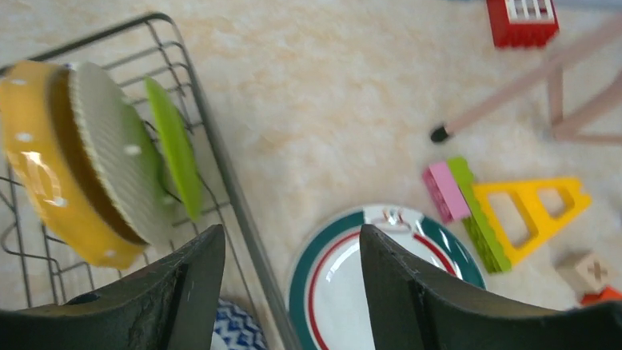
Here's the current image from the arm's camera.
Q: If the gripper were to line up with the lime green plate at pixel (176, 145), would it shift left or right? Reply in plain English.
A: In this image, the lime green plate at pixel (176, 145) sits on the gripper's left.
Q: Sideways, where's the dish rack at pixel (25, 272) compared to the fingertips? Reply in plain English.
A: With respect to the gripper tips, the lateral displacement of the dish rack is 31 cm left.
Q: How far left or right of the fingertips is the yellow-orange dotted plate at pixel (74, 208)? Reply in plain English.
A: The lateral offset of the yellow-orange dotted plate at pixel (74, 208) from the gripper fingertips is 15 cm left.
Q: 6.8 cm forward along the gripper axis — would that still leave it short of the dish rack?
A: yep
